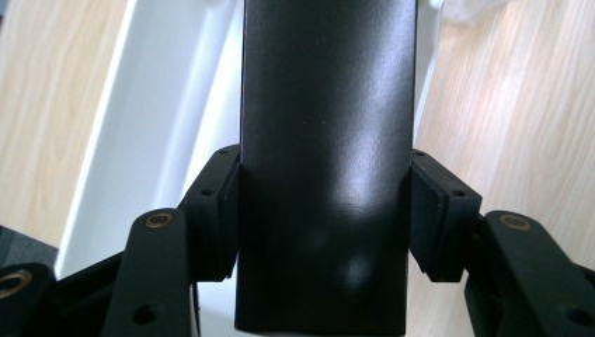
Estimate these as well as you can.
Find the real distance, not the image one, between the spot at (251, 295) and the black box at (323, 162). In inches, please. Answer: Somewhere around 1.8in.
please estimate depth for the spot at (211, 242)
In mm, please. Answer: The camera is 78mm from the spot at (211, 242).
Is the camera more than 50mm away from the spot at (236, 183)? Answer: Yes
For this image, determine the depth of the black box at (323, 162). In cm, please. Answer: About 9.3cm.
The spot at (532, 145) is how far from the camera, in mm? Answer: Depth: 235mm.
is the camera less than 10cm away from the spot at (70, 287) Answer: Yes
